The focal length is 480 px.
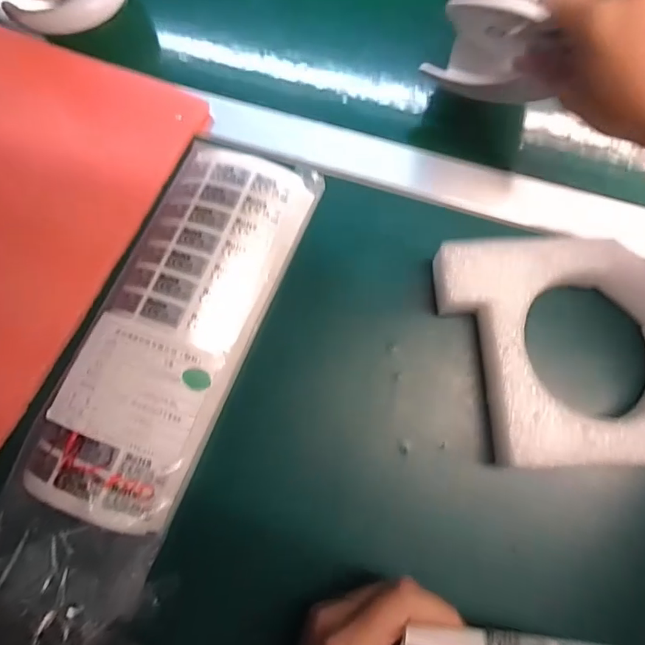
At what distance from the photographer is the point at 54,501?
30.7 centimetres

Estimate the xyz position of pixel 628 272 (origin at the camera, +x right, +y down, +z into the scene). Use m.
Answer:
(0.210, -0.036, 0.320)

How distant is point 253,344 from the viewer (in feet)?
1.174

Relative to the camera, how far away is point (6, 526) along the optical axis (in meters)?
0.330

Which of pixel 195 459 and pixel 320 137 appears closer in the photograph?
pixel 195 459

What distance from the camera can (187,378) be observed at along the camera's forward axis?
32.6cm

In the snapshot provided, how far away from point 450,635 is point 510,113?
1.317 feet

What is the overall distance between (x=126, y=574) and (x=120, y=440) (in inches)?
3.16

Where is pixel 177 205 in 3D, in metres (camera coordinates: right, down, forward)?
(-0.109, -0.090, 0.360)

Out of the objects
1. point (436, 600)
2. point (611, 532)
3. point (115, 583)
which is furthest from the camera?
point (611, 532)

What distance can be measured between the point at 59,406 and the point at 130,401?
0.048 m

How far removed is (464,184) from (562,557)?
0.339 meters

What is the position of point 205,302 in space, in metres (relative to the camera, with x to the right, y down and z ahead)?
(-0.080, -0.016, 0.338)

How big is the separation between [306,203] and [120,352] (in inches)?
6.75

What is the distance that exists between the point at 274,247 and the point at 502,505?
0.315m

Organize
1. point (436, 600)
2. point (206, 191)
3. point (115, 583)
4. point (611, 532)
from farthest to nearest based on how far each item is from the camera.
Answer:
point (611, 532)
point (206, 191)
point (115, 583)
point (436, 600)

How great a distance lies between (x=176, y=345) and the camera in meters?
0.330

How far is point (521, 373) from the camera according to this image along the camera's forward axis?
12.03 inches

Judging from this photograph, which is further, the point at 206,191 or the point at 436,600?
the point at 206,191

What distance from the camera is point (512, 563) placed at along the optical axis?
1.446ft

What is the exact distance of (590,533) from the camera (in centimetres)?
42.1

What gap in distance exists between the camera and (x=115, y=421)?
318 mm
